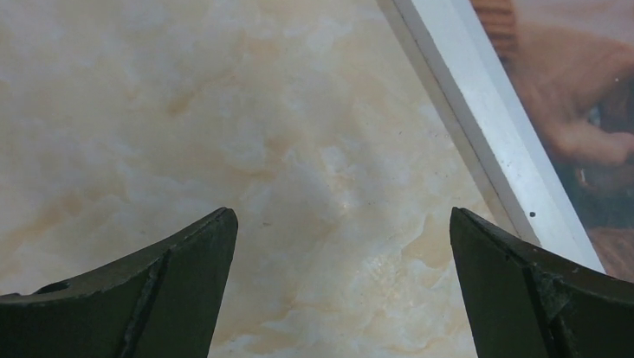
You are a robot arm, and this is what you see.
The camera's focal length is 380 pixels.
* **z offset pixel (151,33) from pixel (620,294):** 5.8 inches.
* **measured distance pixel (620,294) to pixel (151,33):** 9.2 inches.
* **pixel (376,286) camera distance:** 8.8 inches.
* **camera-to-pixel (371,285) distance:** 8.8 inches.
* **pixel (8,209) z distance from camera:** 8.4 inches.
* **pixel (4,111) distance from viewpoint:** 8.3 inches.
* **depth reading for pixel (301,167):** 8.6 inches.
